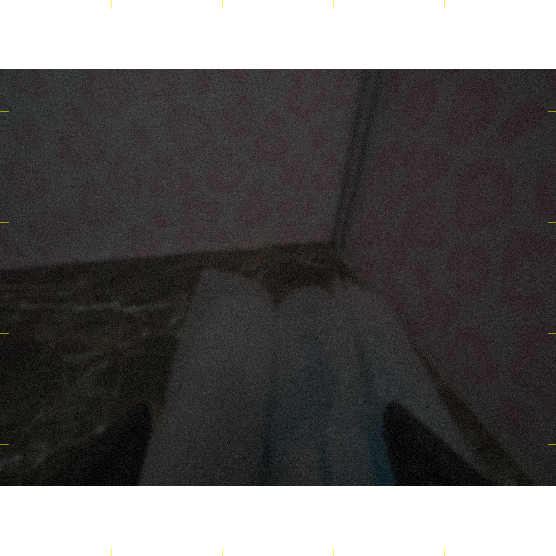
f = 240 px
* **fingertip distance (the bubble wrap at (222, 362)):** 92 mm
